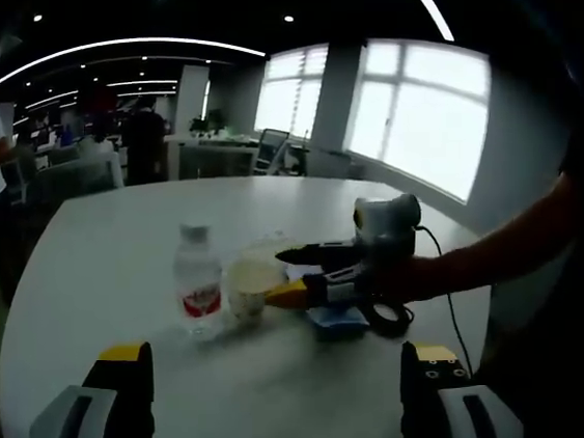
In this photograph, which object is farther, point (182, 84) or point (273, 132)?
point (182, 84)

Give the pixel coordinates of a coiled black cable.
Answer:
(391,316)

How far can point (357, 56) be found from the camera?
2192mm

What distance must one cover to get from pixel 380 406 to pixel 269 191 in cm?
75.3

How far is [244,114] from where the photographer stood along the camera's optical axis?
437.8 cm

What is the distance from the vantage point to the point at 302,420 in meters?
0.18

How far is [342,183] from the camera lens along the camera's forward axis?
111.4 centimetres

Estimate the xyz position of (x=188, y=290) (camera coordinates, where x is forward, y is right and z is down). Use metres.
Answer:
(0.212, -0.114, 0.075)

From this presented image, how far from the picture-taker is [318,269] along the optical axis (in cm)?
41.8

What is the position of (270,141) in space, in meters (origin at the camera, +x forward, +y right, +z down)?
(2.843, -0.289, -1.048)

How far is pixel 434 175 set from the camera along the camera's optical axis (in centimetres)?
187.7

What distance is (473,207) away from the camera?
5.002 feet

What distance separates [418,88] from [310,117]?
1.71 m

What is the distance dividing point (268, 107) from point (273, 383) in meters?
4.46

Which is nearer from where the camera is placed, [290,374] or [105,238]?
[290,374]

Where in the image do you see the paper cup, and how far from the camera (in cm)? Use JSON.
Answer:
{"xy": [251, 284], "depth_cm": 28.4}

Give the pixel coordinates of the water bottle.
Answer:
(198, 284)

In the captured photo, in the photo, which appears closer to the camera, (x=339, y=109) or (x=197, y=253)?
(x=197, y=253)

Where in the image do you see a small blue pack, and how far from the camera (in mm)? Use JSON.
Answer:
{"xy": [336, 321], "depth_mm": 311}

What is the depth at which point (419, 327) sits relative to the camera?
324 millimetres

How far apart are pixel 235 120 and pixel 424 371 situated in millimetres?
5290
